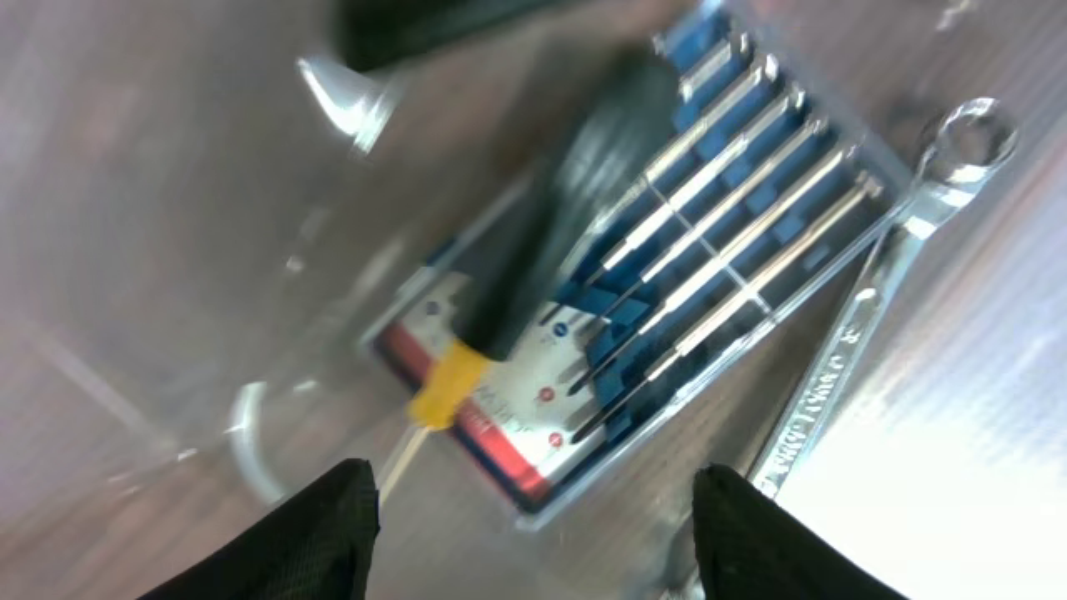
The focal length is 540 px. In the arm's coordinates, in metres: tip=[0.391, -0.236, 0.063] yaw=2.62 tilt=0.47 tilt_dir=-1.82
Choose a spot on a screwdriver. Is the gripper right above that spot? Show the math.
Screwdriver: at (579, 182)
Going straight down, the gripper lands at: (562, 417)
Error right in the image ~ 0.005 m
Error up in the image ~ 0.064 m
Image right, in the arm's axes = (cos(yaw), sin(yaw)) = (cos(2.62), sin(2.62)) = (-0.867, 0.498)
Image up, in the arm's axes = (-sin(yaw), cos(yaw)) = (-0.498, -0.867)
Move = error right * image right + error up * image up = 0.005 * (-0.867, 0.498) + 0.064 * (-0.498, -0.867) = (-0.036, -0.053) m
New position = tip + move = (0.391, -0.236) + (-0.036, -0.053) = (0.355, -0.289) m
Length of the move = sqrt((-0.036)**2 + (-0.053)**2) = 0.064 m
Lined up (within 0.02 m)? 0.064 >= 0.02, so no
